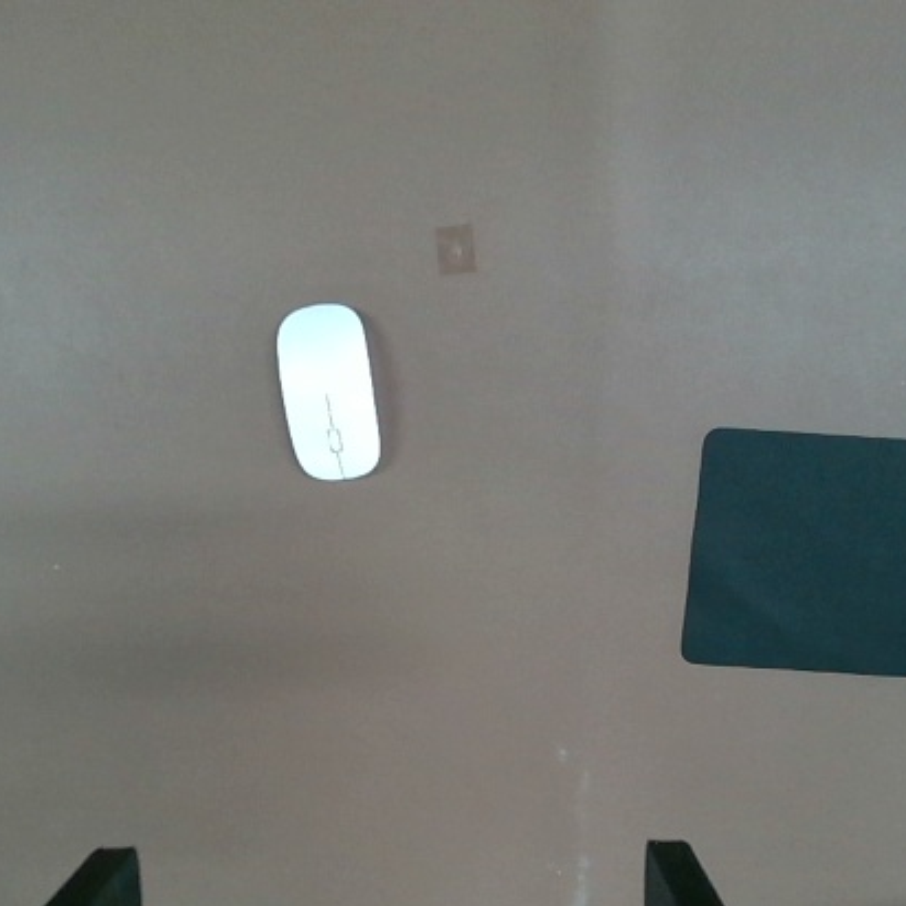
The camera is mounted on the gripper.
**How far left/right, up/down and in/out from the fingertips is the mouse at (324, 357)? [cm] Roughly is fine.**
7 centimetres left / 14 centimetres up / 40 centimetres forward

